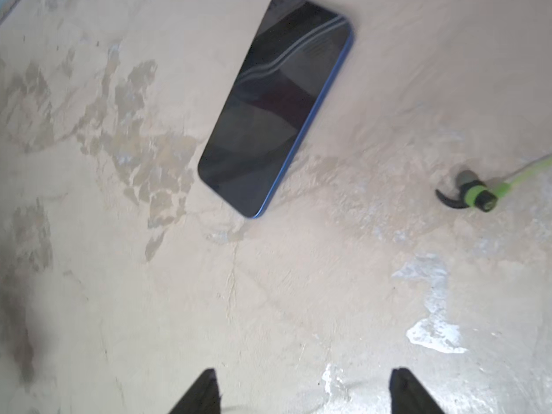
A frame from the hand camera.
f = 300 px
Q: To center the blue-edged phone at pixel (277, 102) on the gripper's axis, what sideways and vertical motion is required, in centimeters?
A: left: 2.3 centimeters, then up: 6.3 centimeters
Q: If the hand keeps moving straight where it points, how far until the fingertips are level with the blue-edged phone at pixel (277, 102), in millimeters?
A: 176 millimeters
